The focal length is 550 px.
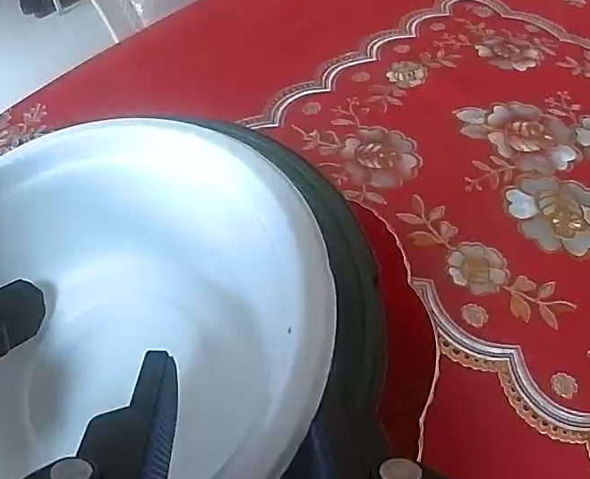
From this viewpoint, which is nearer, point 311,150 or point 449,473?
point 449,473

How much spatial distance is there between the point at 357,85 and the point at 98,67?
0.673ft

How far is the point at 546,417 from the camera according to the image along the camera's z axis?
19.8 cm

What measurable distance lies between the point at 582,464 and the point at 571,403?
1.04 inches

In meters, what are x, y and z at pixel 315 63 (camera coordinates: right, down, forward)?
(0.016, -0.120, 0.364)

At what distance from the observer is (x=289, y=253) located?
123 mm

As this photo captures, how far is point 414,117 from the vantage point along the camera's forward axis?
317mm

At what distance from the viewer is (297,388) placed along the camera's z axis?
10.3 centimetres

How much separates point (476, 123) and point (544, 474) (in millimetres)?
200

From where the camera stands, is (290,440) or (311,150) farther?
(311,150)

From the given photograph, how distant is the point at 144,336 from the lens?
0.160 m

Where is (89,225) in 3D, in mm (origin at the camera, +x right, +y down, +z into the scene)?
(-63, -4, 162)

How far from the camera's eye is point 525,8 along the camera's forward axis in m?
0.389

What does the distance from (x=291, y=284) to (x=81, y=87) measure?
332 millimetres

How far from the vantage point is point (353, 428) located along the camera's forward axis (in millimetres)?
94

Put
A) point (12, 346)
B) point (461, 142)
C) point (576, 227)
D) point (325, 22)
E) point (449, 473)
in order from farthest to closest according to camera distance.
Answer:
point (325, 22)
point (461, 142)
point (576, 227)
point (449, 473)
point (12, 346)

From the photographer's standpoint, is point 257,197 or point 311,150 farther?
point 311,150

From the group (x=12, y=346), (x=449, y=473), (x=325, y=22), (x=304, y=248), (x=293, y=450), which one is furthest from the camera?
(x=325, y=22)

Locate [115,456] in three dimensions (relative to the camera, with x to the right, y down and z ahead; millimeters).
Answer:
(-29, 36, 83)

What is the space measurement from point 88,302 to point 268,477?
9.7cm

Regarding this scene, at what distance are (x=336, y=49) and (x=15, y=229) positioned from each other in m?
0.276

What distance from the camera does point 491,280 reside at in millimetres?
241

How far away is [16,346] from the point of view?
149 millimetres
